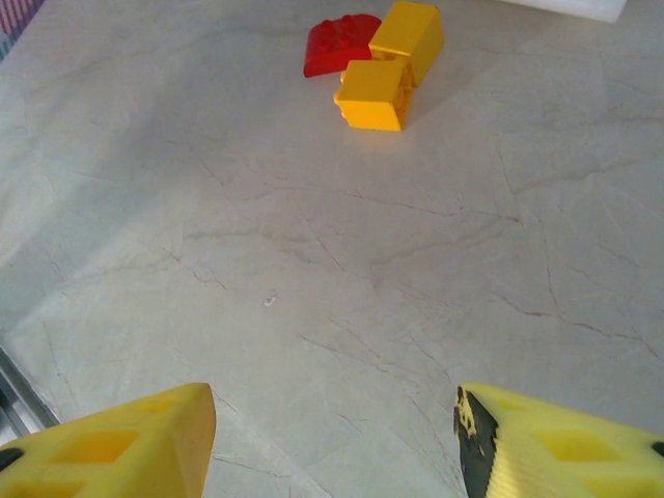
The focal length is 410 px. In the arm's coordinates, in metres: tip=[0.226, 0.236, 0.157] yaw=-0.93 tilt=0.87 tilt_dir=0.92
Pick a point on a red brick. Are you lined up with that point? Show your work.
Red brick: pixel (340, 46)
Going straight down, the gripper lands at: (419, 404)
Offset right in the picture ≈ -0.029 m
Offset up in the picture ≈ 0.242 m
Picture right, in the arm's axes = (cos(yaw), sin(yaw)) = (cos(-0.93), sin(-0.93)) = (0.598, -0.802)
Picture up, in the arm's axes = (-sin(yaw), cos(yaw)) = (0.802, 0.598)
Move = offset right × picture right + offset up × picture up = -0.029 × (0.598, -0.802) + 0.242 × (0.802, 0.598) = (0.177, 0.168) m
Target = tip + move = (0.226, 0.236) + (0.177, 0.168) = (0.403, 0.404) m
Length of the move = √(0.177² + 0.168²) = 0.244 m
Lined up (within 0.02 m)? 0.244 ≥ 0.02, so no
